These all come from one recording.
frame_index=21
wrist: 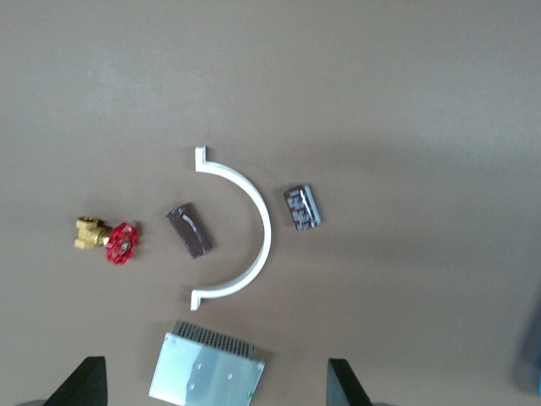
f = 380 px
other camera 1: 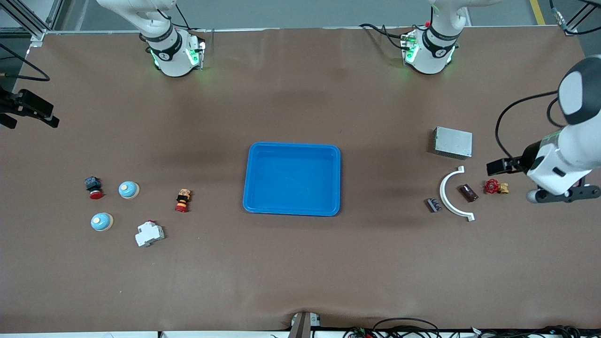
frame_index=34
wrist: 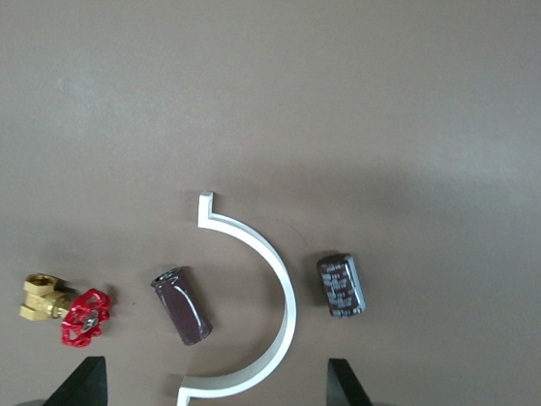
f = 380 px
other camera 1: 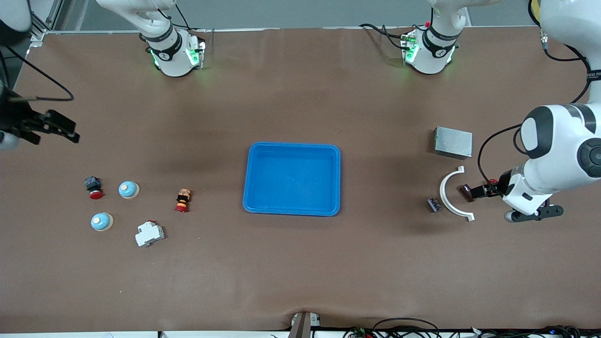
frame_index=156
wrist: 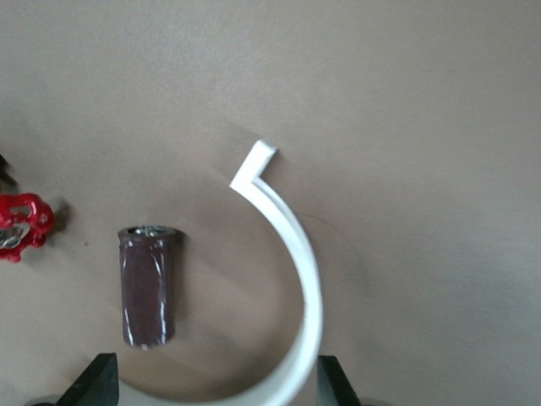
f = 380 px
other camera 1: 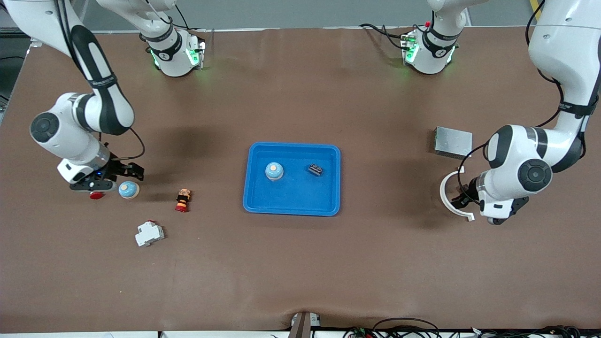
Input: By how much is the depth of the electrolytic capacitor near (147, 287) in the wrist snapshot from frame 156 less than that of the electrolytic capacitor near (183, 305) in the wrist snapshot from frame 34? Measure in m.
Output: 0.117
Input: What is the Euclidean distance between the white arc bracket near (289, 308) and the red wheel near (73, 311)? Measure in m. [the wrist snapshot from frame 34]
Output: 0.174
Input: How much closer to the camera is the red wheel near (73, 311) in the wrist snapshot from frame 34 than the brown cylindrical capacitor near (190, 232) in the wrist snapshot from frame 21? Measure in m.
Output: 0.142
